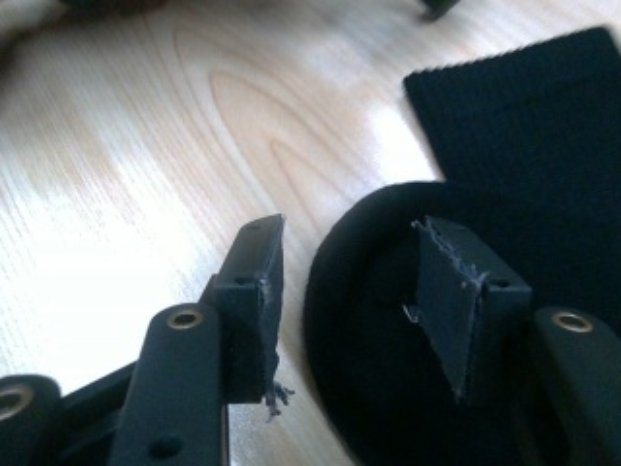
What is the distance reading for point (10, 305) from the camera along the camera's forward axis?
0.123 meters

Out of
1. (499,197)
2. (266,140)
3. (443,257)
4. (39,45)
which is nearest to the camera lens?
(443,257)

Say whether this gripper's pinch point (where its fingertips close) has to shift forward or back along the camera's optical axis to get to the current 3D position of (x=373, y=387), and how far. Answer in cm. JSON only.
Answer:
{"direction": "back", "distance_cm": 2.1}

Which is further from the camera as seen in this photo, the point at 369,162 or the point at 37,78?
the point at 37,78

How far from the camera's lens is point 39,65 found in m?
0.162

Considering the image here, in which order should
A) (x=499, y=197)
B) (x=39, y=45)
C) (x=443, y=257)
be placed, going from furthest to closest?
(x=39, y=45) > (x=499, y=197) > (x=443, y=257)

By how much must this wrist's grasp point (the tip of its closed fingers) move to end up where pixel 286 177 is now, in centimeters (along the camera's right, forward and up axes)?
(-1.6, 2.3, 2.6)

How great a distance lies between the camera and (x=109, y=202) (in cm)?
13.5

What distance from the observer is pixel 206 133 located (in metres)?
0.144

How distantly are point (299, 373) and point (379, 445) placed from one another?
0.030 meters

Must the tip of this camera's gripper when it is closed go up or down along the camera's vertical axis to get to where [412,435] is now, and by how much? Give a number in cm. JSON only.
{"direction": "down", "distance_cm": 3.4}

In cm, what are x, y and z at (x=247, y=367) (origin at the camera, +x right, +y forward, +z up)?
(-1.1, 7.5, -2.4)

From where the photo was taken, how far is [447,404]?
0.293 feet

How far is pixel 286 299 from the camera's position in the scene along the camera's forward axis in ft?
0.368

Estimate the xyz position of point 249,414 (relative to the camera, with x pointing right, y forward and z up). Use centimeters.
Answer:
(-1.6, 10.7, -4.6)

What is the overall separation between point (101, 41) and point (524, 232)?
6.54 inches

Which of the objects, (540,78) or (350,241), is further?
(540,78)

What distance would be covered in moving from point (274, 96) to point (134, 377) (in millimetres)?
115

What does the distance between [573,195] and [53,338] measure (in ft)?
0.513

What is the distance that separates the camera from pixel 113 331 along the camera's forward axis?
0.390 ft

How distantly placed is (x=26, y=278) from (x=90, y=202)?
2.9 cm

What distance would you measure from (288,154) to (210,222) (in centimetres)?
3.4

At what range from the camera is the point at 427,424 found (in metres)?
0.088

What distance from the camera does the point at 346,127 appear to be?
0.466 ft

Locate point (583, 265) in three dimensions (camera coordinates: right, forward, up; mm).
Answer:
(67, 103, -8)

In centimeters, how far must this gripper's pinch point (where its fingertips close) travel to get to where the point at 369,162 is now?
4.1

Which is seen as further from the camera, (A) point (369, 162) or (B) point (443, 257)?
(A) point (369, 162)
